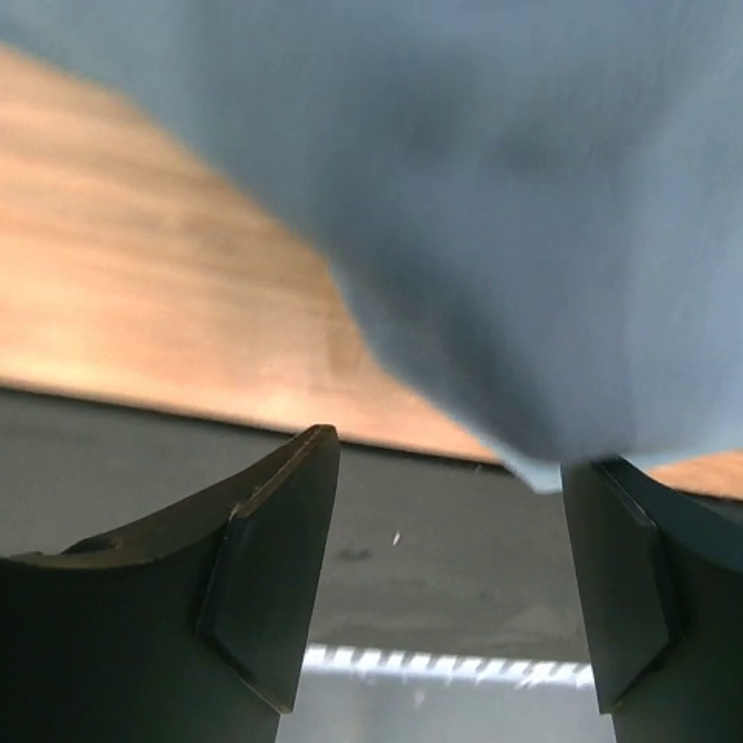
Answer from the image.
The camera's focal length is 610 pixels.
> What is the current distance between the fingertips and the cloth seen at 643,231?
a) 68 millimeters b) 38 millimeters
a
